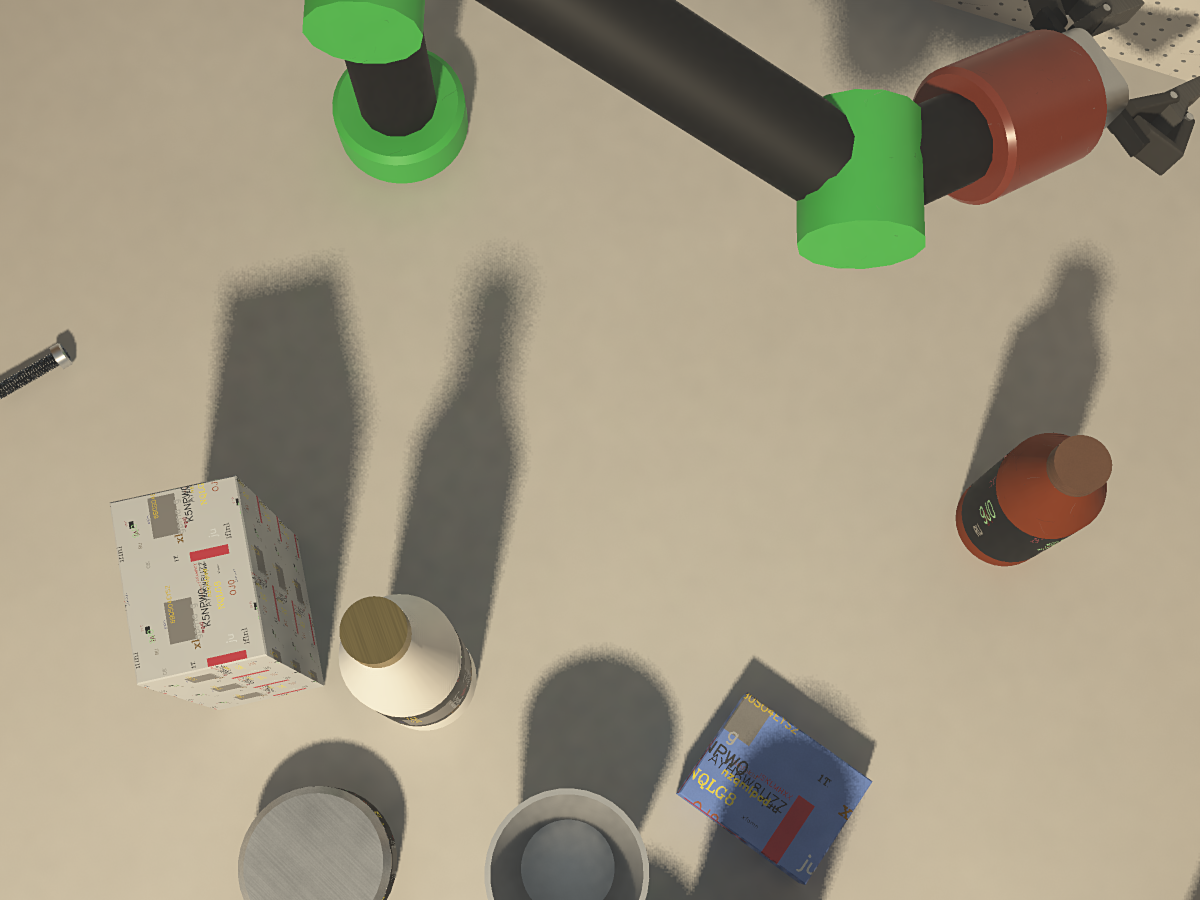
Prompt: How long would a straight line from the bottle at (1034, 498) to the box at (214, 596) be?
Response: Taking depth into account, the bottle at (1034, 498) and the box at (214, 596) are 42.7 centimeters apart.

Prompt: How long would a straight line from the bolt at (36, 370) to the surface at (417, 158) be?
Response: Taking depth into account, the bolt at (36, 370) and the surface at (417, 158) are 26.8 centimeters apart.

Prompt: How long would a straight line from the surface at (908, 416) to the surface at (977, 501) be?
Response: Taking depth into account, the surface at (908, 416) and the surface at (977, 501) are 8.7 centimeters apart.

Prompt: How long would a straight line from the surface at (43, 612) to the surface at (1020, 498) be?
Response: Taking depth into account, the surface at (43, 612) and the surface at (1020, 498) are 57.0 centimeters apart.

Prompt: How long would a straight line from the surface at (558, 813) to the surface at (889, 568) be?
Response: Taking depth into account, the surface at (558, 813) and the surface at (889, 568) are 24.8 centimeters apart.

Prompt: Check: the bottle at (1034, 498) nearer than 140 centimeters to camera?
Response: yes

